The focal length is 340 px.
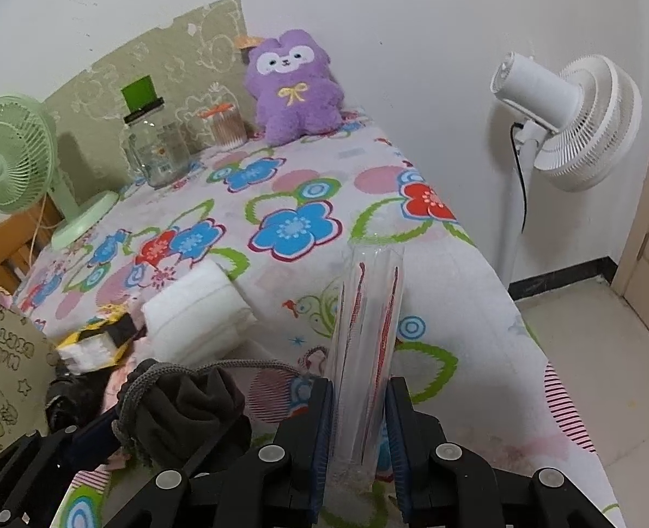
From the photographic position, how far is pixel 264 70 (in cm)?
46.1

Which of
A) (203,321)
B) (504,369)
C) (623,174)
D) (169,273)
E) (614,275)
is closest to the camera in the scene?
(504,369)

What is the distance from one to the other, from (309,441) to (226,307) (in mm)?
116

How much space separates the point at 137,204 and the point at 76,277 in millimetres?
169

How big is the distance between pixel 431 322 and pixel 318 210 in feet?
0.52

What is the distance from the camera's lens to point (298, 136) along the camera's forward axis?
48.5cm

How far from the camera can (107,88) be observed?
49.7 cm

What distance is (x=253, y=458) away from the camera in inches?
2.86

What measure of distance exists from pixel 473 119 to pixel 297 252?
1.917 feet

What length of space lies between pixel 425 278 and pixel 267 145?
0.38 m

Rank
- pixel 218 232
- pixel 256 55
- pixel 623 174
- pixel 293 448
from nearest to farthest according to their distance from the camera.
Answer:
1. pixel 293 448
2. pixel 218 232
3. pixel 256 55
4. pixel 623 174

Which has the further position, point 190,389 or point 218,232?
point 218,232

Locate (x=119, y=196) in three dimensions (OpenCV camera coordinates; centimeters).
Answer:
(-41.3, -14.6, 57.6)

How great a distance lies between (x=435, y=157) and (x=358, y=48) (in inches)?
11.30

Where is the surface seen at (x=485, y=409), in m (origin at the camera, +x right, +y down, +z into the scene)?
(0.072, 0.065, 0.129)

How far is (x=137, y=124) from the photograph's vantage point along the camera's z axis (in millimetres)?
437

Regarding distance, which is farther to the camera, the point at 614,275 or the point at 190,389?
the point at 614,275

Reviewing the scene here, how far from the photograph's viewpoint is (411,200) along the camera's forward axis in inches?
10.91

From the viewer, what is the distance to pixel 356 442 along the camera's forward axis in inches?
4.33

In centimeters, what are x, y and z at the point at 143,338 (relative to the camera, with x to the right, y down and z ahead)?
(-12.2, 4.6, 19.7)

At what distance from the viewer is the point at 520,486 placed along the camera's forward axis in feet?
0.19

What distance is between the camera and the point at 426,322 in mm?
176

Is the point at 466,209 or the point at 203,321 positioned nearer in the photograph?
the point at 203,321
